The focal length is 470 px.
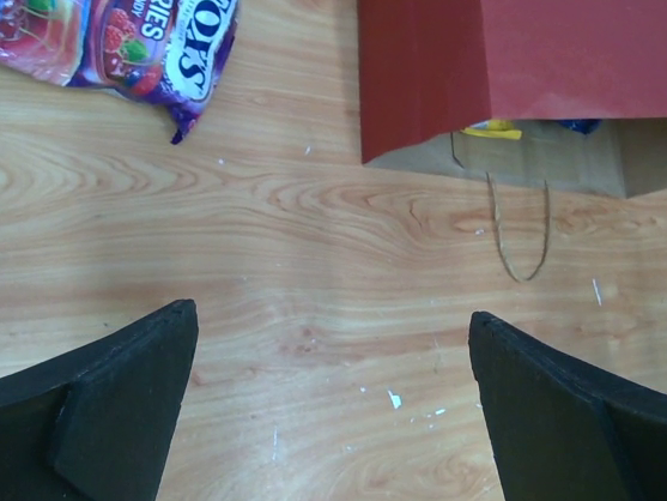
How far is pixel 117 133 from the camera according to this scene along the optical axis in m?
0.282

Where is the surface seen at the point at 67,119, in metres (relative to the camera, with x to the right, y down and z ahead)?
(-0.155, -0.076, 0.271)

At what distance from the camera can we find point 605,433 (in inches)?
2.87

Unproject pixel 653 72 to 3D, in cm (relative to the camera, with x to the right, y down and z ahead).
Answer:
(20.0, -11.1, 29.0)

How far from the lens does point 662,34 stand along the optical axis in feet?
1.011

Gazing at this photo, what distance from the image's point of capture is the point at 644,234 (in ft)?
1.659

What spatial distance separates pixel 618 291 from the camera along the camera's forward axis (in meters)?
0.471

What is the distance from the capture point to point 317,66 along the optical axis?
35.2 centimetres

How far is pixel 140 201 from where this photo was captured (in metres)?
0.283

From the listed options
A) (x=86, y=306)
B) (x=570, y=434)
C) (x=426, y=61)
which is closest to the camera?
(x=570, y=434)

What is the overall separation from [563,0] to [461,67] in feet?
0.255

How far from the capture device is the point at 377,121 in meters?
0.340

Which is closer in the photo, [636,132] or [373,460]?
[373,460]

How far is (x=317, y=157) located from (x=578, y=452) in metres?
0.285

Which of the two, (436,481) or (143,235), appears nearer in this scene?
(143,235)

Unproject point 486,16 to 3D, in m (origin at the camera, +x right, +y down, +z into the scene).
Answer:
(0.087, -0.133, 0.264)

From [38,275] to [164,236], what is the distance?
70mm

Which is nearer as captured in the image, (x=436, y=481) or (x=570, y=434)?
(x=570, y=434)

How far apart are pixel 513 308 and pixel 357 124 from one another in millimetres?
206

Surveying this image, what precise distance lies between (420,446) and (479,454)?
5.8cm

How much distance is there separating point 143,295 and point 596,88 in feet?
0.962

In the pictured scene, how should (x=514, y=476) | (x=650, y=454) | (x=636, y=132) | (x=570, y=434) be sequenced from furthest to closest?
(x=636, y=132) > (x=514, y=476) > (x=570, y=434) > (x=650, y=454)

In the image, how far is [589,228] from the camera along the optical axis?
1.527ft
